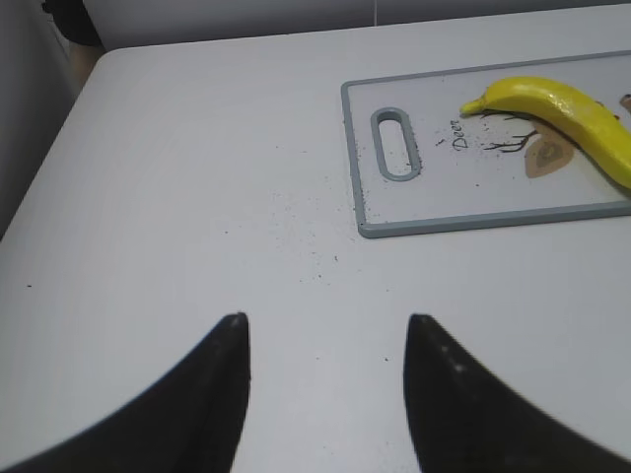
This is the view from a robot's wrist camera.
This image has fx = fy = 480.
To get to the cutting board @ [432, 169], must the plastic banana @ [555, 102] move right or left in the picture? left
Would advancing the gripper 0.65 m along its pointing direction leave the fingertips short of the point level with the cutting board @ [432, 169]? no
If we drive the gripper forward 0.9 m, do the fingertips go past the point where they'd be even with the plastic banana @ [555, 102]? yes
